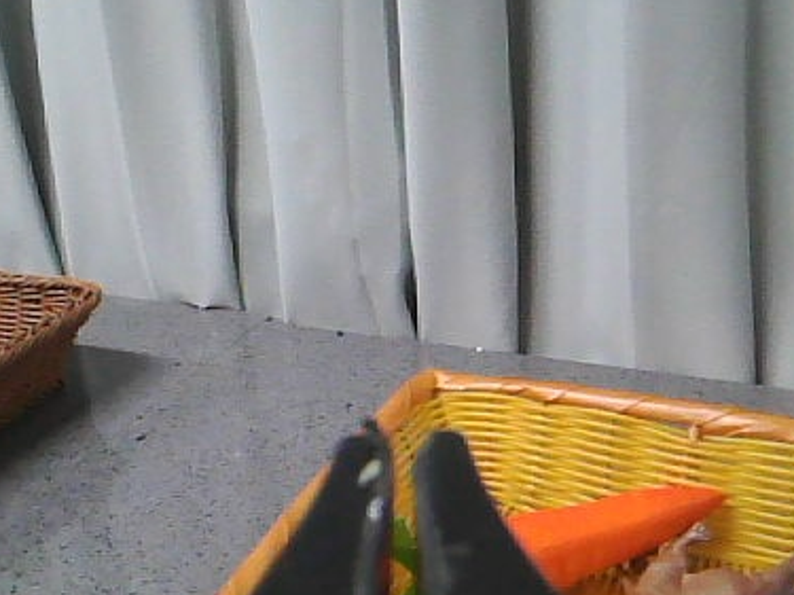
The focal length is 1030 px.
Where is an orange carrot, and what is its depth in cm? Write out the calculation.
Position in the image: (583, 541)
Endpoints: (614, 496), (627, 560)
Size in the image = sqrt((627 - 614)**2 + (560 - 496)**2) = 65 px
True size ~ 2.9 cm
Distance from the camera = focal length * true size / size in the image = 1030 * 2.9 / 65 = 46.0 cm
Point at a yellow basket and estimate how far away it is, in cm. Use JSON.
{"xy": [555, 445], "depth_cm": 54.9}
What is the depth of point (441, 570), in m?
0.08
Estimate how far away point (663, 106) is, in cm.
64.9
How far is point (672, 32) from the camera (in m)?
0.63
